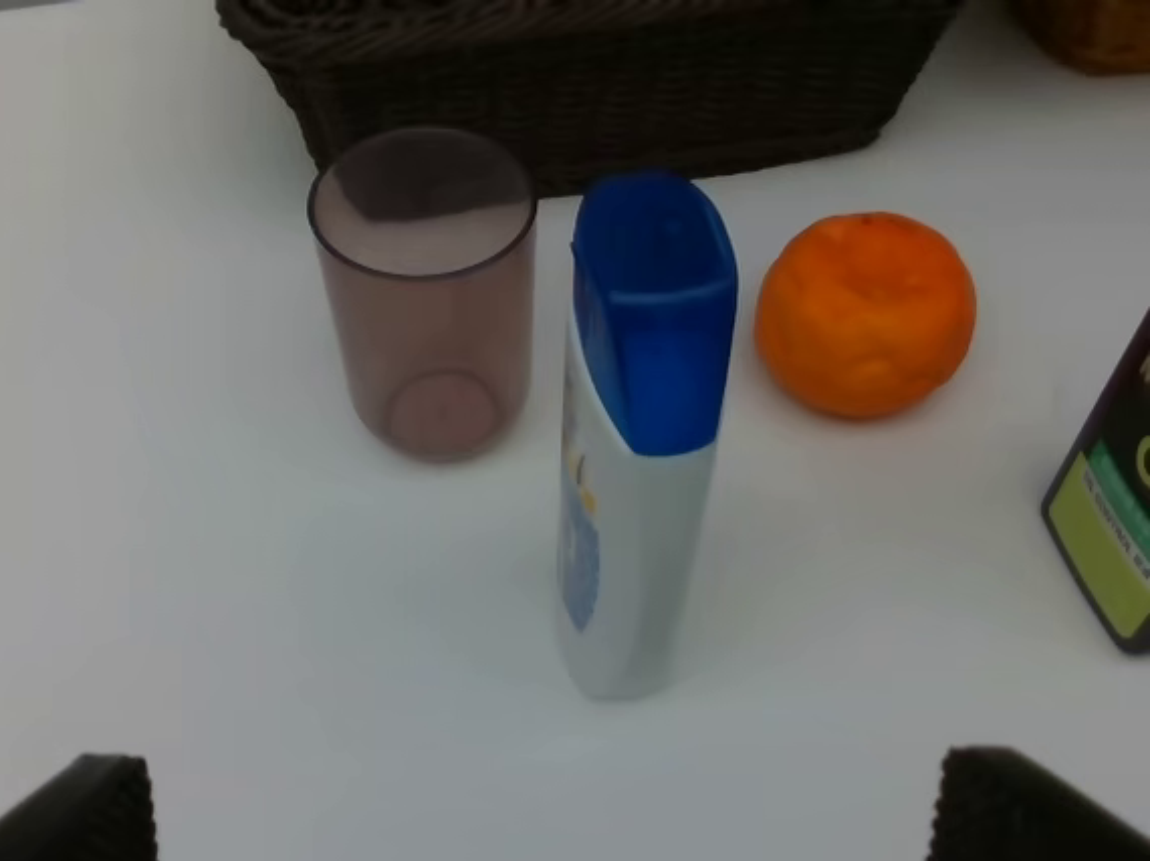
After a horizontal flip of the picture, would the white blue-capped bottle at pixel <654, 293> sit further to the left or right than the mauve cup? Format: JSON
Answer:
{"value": "left"}
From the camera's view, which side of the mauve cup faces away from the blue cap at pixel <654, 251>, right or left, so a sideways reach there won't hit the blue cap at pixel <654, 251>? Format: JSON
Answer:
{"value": "left"}
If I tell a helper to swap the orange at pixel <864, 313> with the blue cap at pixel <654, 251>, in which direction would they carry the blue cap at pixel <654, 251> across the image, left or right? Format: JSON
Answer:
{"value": "right"}
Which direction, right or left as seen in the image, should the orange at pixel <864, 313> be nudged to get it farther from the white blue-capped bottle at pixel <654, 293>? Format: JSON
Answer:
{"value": "right"}
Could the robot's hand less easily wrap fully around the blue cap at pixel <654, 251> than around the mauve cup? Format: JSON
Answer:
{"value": "no"}
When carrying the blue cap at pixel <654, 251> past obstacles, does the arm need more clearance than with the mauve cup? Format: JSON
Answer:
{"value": "no"}
